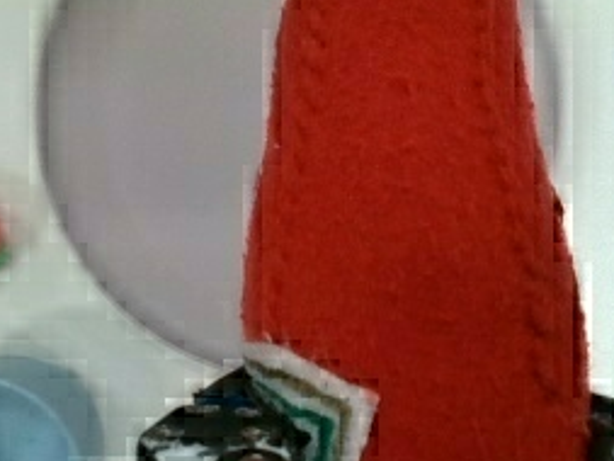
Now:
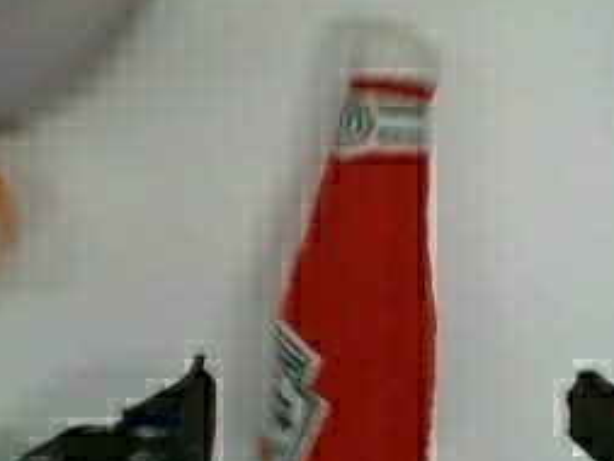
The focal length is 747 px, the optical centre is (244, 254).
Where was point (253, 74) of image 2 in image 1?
out of view
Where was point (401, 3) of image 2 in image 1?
out of view
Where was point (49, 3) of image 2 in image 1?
out of view
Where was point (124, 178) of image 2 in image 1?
out of view
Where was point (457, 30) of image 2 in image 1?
out of view
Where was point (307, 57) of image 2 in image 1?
out of view
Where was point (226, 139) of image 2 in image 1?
out of view
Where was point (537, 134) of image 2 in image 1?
out of view
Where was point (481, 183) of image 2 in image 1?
out of view
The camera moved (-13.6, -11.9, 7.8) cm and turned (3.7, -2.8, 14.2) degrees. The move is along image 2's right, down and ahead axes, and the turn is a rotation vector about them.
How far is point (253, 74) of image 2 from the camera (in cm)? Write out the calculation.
In image 1: out of view, so can't triangulate
Depth by eye ≈ 31.5 cm
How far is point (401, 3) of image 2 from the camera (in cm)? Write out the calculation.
In image 1: out of view, so can't triangulate
Depth by eye ≈ 31.3 cm
